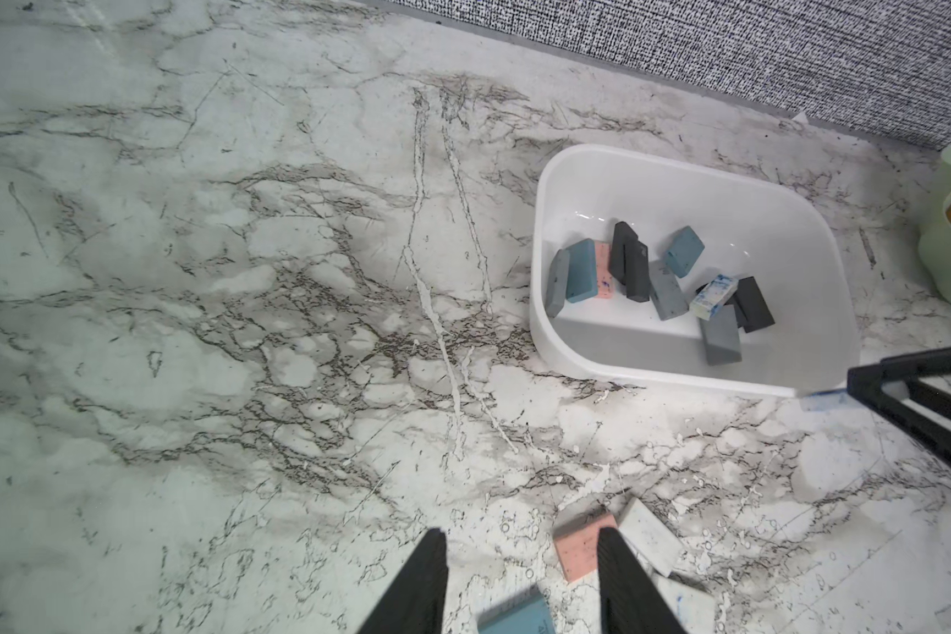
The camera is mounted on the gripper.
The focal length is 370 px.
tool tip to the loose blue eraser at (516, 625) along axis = 6 cm
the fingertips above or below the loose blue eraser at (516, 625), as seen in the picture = above
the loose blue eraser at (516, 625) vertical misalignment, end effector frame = 16 cm down
